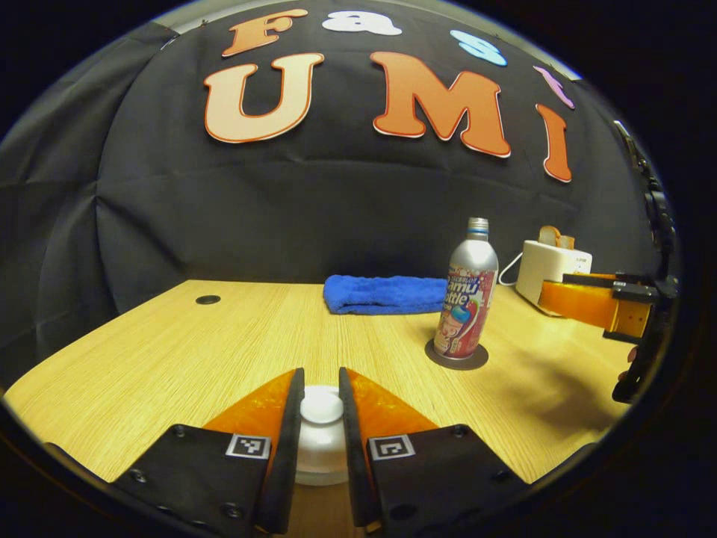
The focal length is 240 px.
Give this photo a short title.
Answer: Gripper at a wooden tabletop
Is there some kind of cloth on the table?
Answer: Yes, there is.
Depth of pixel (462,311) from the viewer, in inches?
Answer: 10.8
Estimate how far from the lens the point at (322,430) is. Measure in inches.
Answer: 3.4
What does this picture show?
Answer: A gripper with orange and black fingers is at a white object on a light wooden table, with a metallic bottle, a folded blue cloth and a white toaster-like appliance in front of a black curtain with large letters on it.
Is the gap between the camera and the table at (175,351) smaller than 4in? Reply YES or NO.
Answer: NO
